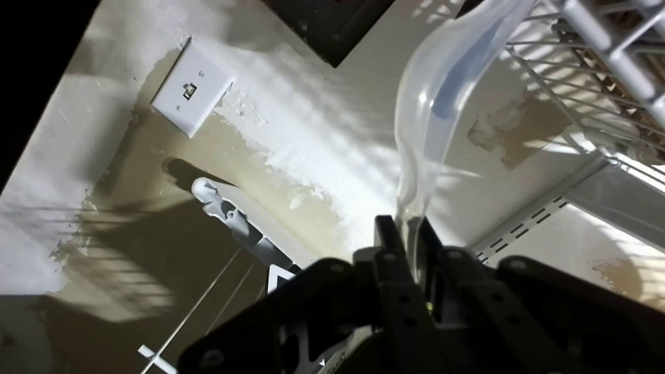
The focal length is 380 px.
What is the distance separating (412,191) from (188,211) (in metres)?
0.492

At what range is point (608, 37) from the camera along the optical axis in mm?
138

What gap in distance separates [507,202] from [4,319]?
91.1 cm

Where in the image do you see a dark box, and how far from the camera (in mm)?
(335, 23), 449 mm

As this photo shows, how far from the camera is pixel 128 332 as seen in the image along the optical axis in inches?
27.35

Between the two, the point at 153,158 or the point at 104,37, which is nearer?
the point at 104,37

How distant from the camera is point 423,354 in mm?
75

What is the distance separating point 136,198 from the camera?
0.582m

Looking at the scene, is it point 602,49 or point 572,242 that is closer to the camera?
point 602,49

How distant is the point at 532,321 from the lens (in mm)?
89

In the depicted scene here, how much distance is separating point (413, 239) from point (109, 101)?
0.525 meters

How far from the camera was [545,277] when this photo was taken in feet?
0.373

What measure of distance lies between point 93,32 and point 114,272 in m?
0.381

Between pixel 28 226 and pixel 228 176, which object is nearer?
pixel 228 176

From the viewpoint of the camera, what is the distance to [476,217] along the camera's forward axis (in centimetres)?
51.2

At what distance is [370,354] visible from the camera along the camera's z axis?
0.087 metres

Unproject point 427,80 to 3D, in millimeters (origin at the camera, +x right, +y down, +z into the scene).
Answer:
(36, -42, 148)

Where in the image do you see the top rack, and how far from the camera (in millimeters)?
[606,56], 140 millimeters

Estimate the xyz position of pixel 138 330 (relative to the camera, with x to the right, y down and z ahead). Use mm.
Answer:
(-356, 255, 690)
